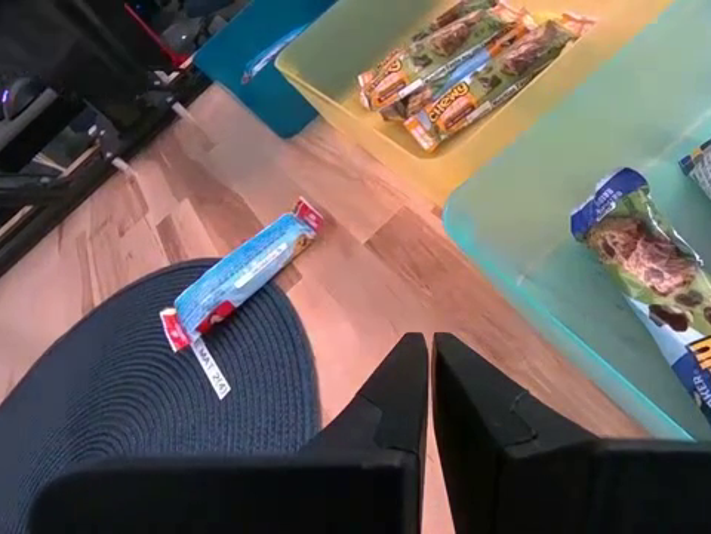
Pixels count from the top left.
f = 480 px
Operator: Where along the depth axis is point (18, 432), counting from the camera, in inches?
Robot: approx. 16.2 in
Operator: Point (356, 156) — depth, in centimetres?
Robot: approx. 38.2 cm
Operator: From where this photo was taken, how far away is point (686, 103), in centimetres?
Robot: approx. 23.0 cm
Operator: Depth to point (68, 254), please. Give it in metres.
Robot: approx. 0.587 m
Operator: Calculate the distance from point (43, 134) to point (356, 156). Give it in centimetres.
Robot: approx. 85.4 cm
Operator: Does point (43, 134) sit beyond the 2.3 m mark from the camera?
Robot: no
